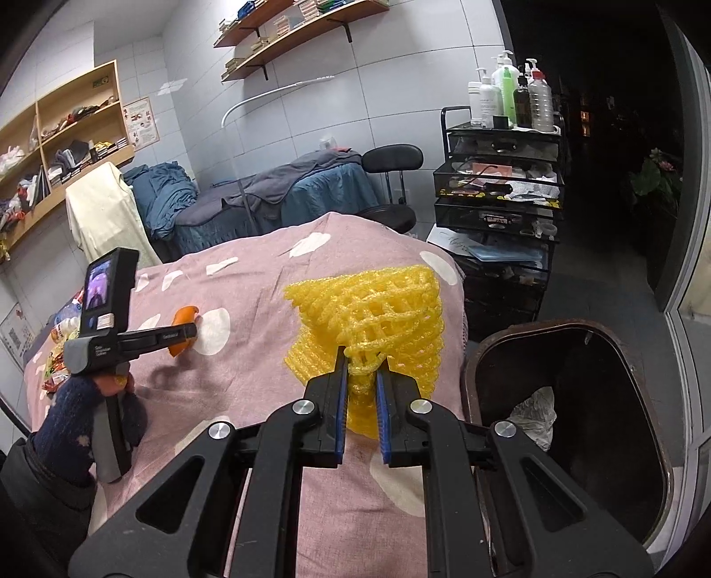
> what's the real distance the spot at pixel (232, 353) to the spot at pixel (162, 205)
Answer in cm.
194.8 cm
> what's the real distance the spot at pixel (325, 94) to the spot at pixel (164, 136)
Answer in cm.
216.7 cm
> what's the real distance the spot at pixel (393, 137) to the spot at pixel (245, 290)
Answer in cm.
118.7 cm
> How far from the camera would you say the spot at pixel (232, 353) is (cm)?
30.5 cm
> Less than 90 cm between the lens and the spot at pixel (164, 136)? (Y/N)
N
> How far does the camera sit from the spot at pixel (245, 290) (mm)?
355 mm
